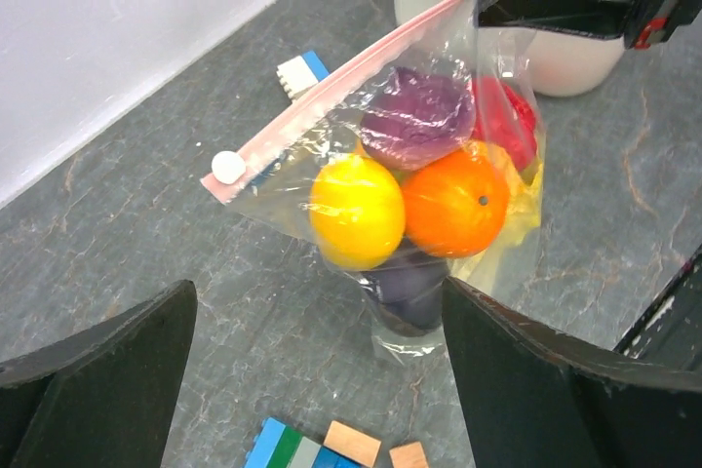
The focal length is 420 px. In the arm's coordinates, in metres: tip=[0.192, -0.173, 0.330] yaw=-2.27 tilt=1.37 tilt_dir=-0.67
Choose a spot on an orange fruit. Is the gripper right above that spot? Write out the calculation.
Orange fruit: pixel (454, 192)
Spot straight below the gripper: (372, 398)
Error right in the picture ~ 0.072 m
Error up in the picture ~ 0.097 m
Picture right, in the arm's axes = (cos(yaw), sin(yaw)) = (cos(-2.27), sin(-2.27)) = (-0.644, -0.765)
Picture up, in the arm's axes = (-sin(yaw), cos(yaw)) = (0.765, -0.644)
Move = error right * picture right + error up * picture up = 0.072 * (-0.644, -0.765) + 0.097 * (0.765, -0.644) = (0.028, -0.118) m
New position = tip + move = (0.192, -0.173) + (0.028, -0.118) = (0.220, -0.291) m
Length of the move = sqrt(0.028**2 + (-0.118)**2) = 0.121 m
Lined up (within 0.02 m)? 0.121 >= 0.02, so no
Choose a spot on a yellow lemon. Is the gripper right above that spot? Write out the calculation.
Yellow lemon: pixel (357, 207)
Spot straight below the gripper: (372, 398)
Error right in the picture ~ 0.010 m, after correcting for the viewing angle (in raw pixels, the point is left of the landing spot)
Error up in the picture ~ 0.083 m
Picture right, in the arm's axes = (cos(yaw), sin(yaw)) = (cos(-2.27), sin(-2.27)) = (-0.644, -0.765)
Picture up, in the arm's axes = (-sin(yaw), cos(yaw)) = (0.765, -0.644)
Move = error right * picture right + error up * picture up = 0.010 * (-0.644, -0.765) + 0.083 * (0.765, -0.644) = (0.057, -0.061) m
New position = tip + move = (0.192, -0.173) + (0.057, -0.061) = (0.249, -0.234) m
Length of the move = sqrt(0.057**2 + (-0.061)**2) = 0.083 m
Lined up (within 0.02 m)? 0.083 >= 0.02, so no
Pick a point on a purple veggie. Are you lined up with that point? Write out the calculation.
Purple veggie: pixel (417, 121)
Spot straight below the gripper: (372, 398)
Error right in the picture ~ 0.050 m
Error up in the picture ~ 0.122 m
Picture right, in the arm's axes = (cos(yaw), sin(yaw)) = (cos(-2.27), sin(-2.27)) = (-0.644, -0.765)
Picture up, in the arm's axes = (-sin(yaw), cos(yaw)) = (0.765, -0.644)
Move = error right * picture right + error up * picture up = 0.050 * (-0.644, -0.765) + 0.122 * (0.765, -0.644) = (0.061, -0.117) m
New position = tip + move = (0.192, -0.173) + (0.061, -0.117) = (0.253, -0.290) m
Length of the move = sqrt(0.061**2 + (-0.117)**2) = 0.132 m
Lined up (within 0.02 m)? 0.132 >= 0.02, so no
